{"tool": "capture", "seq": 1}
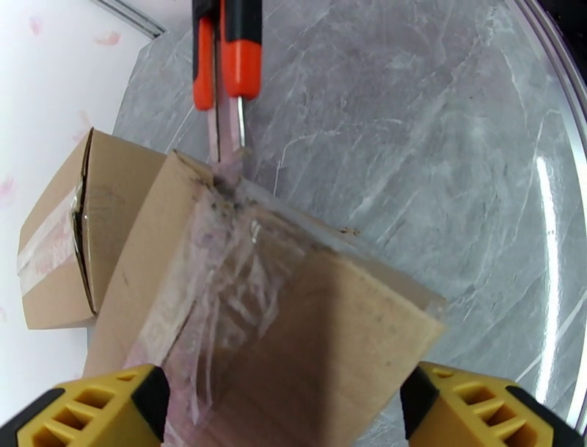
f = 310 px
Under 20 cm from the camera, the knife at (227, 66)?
yes
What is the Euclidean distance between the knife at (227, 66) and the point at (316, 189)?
approximately 19 cm
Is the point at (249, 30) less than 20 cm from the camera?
yes
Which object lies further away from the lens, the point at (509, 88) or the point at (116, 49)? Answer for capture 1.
the point at (116, 49)
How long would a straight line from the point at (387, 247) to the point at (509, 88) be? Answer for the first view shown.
approximately 19 cm
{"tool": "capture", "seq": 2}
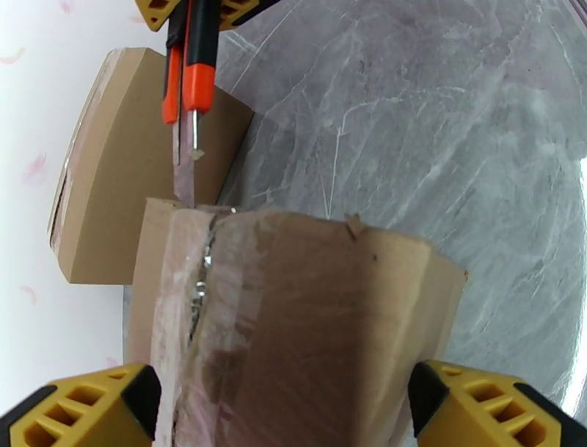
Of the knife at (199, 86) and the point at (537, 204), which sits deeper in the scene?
the point at (537, 204)
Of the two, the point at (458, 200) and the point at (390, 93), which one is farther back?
the point at (390, 93)
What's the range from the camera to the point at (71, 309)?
approximately 41 cm
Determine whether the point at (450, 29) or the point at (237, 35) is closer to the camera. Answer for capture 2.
the point at (450, 29)
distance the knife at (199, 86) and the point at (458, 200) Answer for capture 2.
approximately 19 cm
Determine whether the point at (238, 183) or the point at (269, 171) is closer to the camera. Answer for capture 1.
the point at (238, 183)
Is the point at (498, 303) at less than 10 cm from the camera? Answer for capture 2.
no
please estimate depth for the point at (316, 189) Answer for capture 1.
approximately 28 cm
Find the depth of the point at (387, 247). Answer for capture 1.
approximately 24 cm
